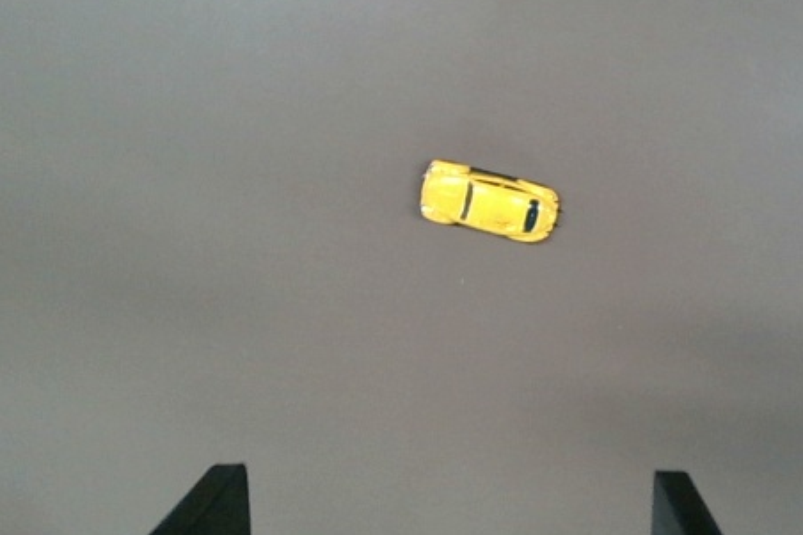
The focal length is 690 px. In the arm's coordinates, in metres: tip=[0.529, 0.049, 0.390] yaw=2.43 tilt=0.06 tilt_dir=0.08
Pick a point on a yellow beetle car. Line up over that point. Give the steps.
Yellow beetle car: pixel (516, 208)
Going straight down, the gripper lands at: (502, 235)
Gap right in the image ≈ 0.011 m
Gap up in the image ≈ 0.023 m
Image right, in the arm's axes = (cos(yaw), sin(yaw)) = (cos(2.43), sin(2.43)) = (-0.757, 0.653)
Image up, in the arm's axes = (-sin(yaw), cos(yaw)) = (-0.653, -0.757)
Move = gap right · image right + gap up · image up = 0.011 · (-0.757, 0.653) + 0.023 · (-0.653, -0.757) = (-0.023, -0.010) m
Target = tip + move = (0.529, 0.049) + (-0.023, -0.010) = (0.506, 0.039) m
Length of the move = √((-0.023)² + (-0.010)²) = 0.025 m
Lined up already (within 0.02 m)? 0.025 ≥ 0.02, so no
